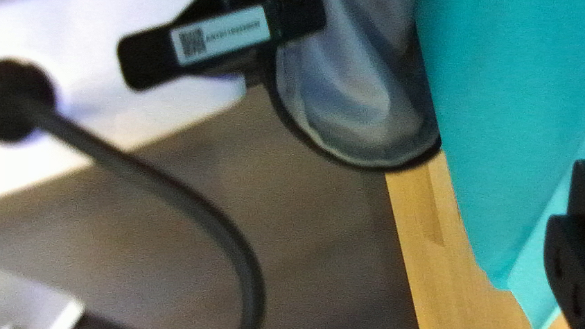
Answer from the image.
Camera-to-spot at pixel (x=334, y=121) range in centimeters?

28.9

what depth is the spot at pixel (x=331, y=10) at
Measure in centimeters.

27.7

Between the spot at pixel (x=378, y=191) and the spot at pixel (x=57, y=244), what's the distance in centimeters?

34.6

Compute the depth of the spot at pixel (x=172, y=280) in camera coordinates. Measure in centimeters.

73.6

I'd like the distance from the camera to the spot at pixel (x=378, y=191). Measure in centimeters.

82.9

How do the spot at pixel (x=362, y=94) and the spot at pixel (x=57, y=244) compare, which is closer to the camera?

spot at pixel (x=362, y=94)

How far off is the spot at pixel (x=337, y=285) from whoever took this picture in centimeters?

82.2

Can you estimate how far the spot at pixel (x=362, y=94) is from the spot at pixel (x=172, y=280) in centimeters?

49.1

